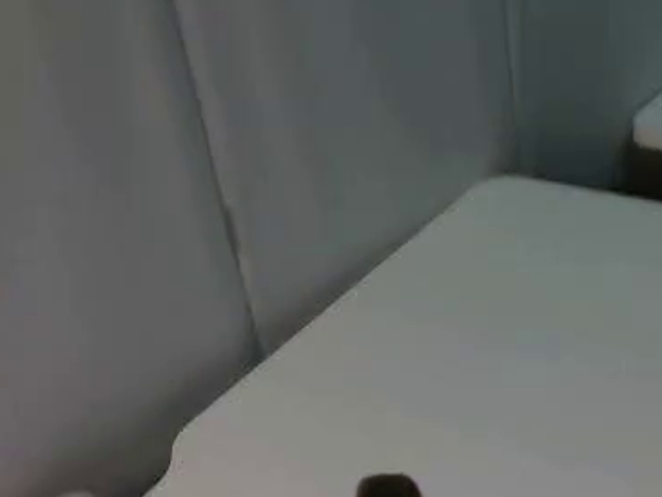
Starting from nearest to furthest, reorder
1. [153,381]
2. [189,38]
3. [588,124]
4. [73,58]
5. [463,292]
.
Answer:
[73,58]
[189,38]
[153,381]
[463,292]
[588,124]

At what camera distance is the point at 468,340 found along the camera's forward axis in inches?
35.16

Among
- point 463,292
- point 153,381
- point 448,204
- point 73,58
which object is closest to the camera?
point 73,58

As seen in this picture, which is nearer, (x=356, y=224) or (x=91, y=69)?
(x=91, y=69)

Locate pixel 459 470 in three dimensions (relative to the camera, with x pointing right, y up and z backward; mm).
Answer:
(89, -154, -770)

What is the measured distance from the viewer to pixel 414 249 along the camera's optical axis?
40.27 inches

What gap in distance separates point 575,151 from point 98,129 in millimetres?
606

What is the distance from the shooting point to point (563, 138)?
3.805 ft

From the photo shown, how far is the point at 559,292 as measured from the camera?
3.041 feet

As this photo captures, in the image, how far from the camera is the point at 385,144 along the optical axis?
37.86 inches

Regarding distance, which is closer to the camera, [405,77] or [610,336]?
[610,336]

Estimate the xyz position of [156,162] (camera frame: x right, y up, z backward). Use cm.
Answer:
(-12.2, 6.1, -78.8)

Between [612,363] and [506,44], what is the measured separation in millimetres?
350

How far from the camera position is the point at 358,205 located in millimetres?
961

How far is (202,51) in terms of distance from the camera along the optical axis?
2.578 ft

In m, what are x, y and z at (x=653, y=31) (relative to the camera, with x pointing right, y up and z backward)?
(0.360, 0.242, -1.227)

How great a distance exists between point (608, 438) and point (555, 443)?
0.037 m

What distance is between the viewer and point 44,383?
0.783 m

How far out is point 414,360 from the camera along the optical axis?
2.895 ft

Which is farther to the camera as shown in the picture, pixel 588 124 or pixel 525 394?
pixel 588 124

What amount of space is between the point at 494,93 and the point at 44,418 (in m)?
0.514

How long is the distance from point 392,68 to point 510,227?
19.6cm

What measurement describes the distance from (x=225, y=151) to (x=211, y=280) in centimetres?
10.3
